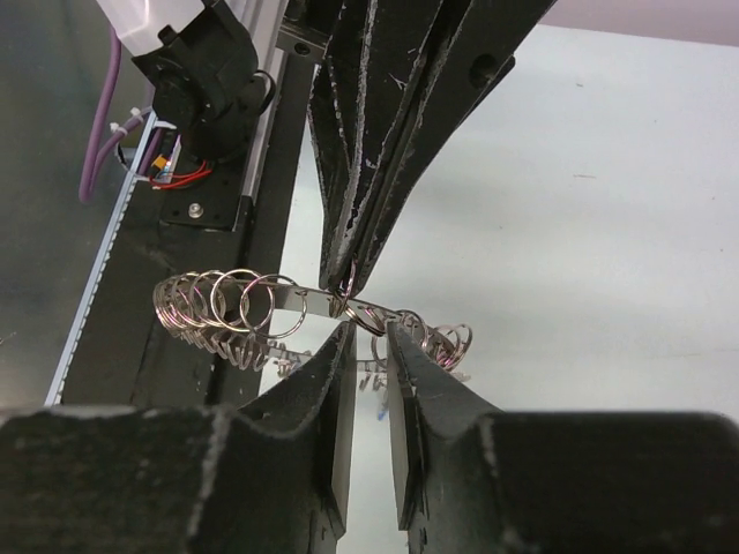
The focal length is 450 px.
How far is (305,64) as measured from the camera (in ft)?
1.78

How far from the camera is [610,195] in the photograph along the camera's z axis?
1.601 ft

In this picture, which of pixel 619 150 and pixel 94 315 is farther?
pixel 619 150

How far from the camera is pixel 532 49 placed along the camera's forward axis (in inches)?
22.54

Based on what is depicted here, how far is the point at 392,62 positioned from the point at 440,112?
20 millimetres

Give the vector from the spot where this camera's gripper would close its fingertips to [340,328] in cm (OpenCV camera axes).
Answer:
(-0.9, -0.2, -1.3)

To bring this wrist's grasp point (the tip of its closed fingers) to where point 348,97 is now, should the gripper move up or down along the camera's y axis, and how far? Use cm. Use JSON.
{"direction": "up", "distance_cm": 8.0}

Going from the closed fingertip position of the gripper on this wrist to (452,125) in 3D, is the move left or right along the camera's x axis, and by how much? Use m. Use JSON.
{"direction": "right", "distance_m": 0.024}

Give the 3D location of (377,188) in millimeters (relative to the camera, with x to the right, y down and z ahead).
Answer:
(1, -28, 141)

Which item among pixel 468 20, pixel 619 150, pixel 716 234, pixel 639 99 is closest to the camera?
pixel 468 20

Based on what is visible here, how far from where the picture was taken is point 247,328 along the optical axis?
6.59 inches

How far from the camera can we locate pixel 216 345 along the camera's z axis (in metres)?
0.18

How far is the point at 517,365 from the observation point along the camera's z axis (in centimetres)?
40.6

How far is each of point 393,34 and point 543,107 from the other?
0.48 m

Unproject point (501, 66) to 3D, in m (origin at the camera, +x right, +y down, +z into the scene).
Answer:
(0.036, -0.061, 0.127)

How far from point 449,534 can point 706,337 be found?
0.48m

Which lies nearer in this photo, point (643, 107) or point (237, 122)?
point (237, 122)

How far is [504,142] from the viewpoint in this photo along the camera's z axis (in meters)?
0.51

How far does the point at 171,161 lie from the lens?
46.8 centimetres

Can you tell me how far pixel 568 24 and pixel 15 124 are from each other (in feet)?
2.30

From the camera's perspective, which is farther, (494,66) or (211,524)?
(494,66)

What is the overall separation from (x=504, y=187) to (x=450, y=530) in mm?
465

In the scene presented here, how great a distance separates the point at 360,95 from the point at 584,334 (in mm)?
367

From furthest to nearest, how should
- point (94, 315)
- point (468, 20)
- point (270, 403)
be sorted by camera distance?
point (94, 315) > point (468, 20) > point (270, 403)

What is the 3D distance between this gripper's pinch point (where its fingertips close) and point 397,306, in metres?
0.27

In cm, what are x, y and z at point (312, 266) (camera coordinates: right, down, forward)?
(-6.0, -1.4, 43.5)

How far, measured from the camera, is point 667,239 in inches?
18.52
